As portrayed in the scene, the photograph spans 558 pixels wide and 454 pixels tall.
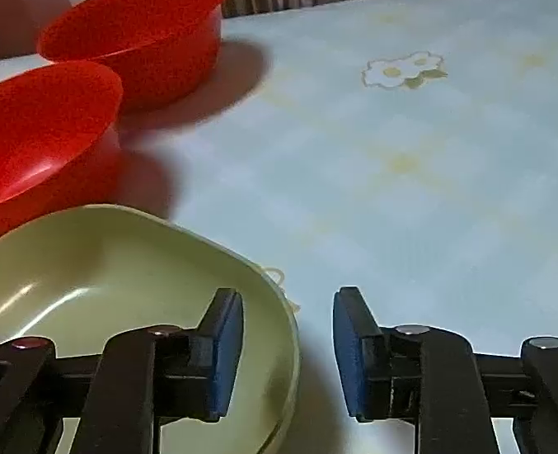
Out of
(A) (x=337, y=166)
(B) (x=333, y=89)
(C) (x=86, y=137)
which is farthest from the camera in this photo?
(B) (x=333, y=89)

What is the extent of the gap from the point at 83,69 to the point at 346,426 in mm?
211

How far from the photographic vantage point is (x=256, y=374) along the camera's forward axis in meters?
0.171

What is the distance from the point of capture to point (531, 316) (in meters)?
0.196

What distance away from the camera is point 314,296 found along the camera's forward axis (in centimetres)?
22.4

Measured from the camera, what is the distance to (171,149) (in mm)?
314

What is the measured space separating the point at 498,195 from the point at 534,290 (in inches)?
2.06

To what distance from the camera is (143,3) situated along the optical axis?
1.254 feet

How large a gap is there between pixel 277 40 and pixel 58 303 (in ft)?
0.761

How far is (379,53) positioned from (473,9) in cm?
8.2

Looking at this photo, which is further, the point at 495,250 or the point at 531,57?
the point at 531,57

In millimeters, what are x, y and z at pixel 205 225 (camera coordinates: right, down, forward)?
(-31, 0, 264)

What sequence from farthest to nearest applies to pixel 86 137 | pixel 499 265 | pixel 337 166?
pixel 86 137 > pixel 337 166 > pixel 499 265

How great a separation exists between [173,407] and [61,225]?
15.8 centimetres

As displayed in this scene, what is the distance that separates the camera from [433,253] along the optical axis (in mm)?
227

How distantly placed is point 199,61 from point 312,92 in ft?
0.216

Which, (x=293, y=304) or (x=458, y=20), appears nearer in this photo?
(x=293, y=304)

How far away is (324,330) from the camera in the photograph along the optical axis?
0.212 meters

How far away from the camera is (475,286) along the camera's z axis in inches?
8.32

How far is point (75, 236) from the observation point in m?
0.235

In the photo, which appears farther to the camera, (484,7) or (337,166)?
(484,7)

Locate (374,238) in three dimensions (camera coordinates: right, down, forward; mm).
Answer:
(37, 5, 239)

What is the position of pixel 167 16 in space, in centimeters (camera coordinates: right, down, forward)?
(-7.3, -13.6, 38.2)
